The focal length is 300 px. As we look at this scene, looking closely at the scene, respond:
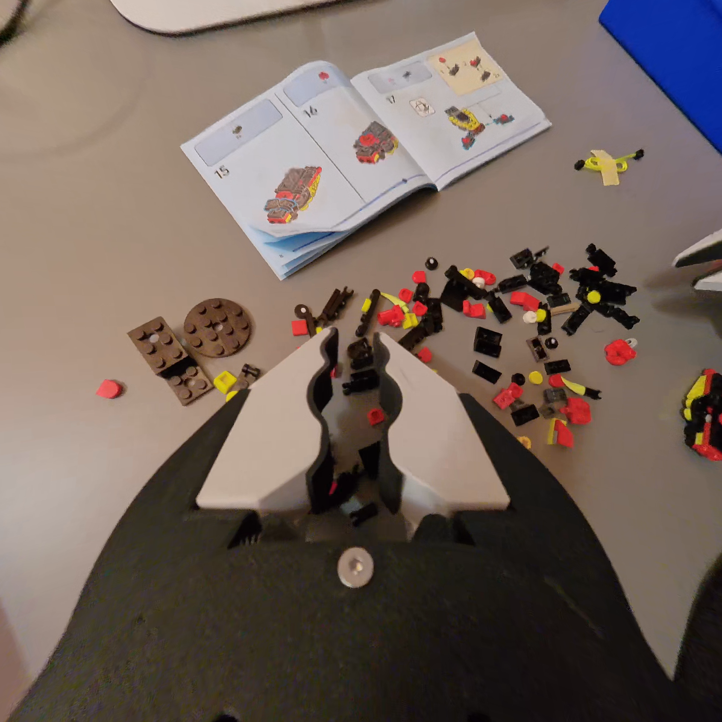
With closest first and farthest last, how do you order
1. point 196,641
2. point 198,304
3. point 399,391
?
point 196,641 < point 399,391 < point 198,304

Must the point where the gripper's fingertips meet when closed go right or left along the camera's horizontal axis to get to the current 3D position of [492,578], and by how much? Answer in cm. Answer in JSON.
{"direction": "right", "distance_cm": 2.1}

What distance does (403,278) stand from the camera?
0.622 ft

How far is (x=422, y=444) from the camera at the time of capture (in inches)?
3.04

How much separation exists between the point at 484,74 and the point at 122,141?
10.69 inches

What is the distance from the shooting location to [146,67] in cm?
18.8

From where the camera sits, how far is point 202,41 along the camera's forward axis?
0.201m

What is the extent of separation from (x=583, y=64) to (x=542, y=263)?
9.29 inches

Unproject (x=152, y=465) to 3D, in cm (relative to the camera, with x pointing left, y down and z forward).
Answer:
(9.6, 4.8, 14.0)

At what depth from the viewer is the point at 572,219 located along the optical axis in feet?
0.758

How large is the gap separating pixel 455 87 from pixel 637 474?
0.305 meters

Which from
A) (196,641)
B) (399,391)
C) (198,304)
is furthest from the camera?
(198,304)

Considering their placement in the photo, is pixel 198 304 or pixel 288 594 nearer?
pixel 288 594

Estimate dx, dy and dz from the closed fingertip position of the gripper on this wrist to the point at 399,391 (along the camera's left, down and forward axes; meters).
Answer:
(-0.012, 0.024, -0.057)

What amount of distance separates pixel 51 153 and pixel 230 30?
0.146m

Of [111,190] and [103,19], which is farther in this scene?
[103,19]

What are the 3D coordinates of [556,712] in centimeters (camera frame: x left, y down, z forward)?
(-2.4, 4.3, 3.7)

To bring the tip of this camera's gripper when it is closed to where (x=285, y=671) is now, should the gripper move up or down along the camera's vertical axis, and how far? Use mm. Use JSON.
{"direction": "down", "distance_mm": 55}

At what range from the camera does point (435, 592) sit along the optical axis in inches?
1.86

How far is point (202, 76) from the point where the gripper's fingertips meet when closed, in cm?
20.2

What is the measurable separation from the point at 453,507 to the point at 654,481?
214mm

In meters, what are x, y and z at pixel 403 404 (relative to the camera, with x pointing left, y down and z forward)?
(-0.013, 0.013, 0.090)

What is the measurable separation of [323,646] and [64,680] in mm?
36

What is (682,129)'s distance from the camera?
0.940 ft

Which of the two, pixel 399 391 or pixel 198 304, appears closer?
pixel 399 391

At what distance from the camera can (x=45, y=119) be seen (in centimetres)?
16.7

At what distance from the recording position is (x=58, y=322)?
5.72 inches
